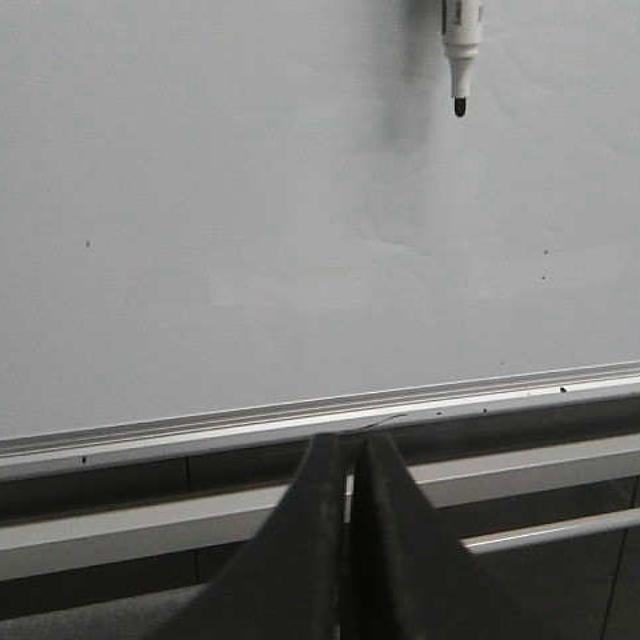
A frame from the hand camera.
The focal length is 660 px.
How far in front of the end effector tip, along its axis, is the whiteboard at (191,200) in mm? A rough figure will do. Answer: Ignoring sideways offset, the whiteboard at (191,200) is ahead of the fingertips along the gripper's axis by 164 millimeters.
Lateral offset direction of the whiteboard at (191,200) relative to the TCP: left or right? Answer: The whiteboard at (191,200) is positioned to the gripper's left.
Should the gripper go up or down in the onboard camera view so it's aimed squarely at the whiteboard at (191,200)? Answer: From the wrist cam's viewpoint, getting the tool on the whiteboard at (191,200) means going up.
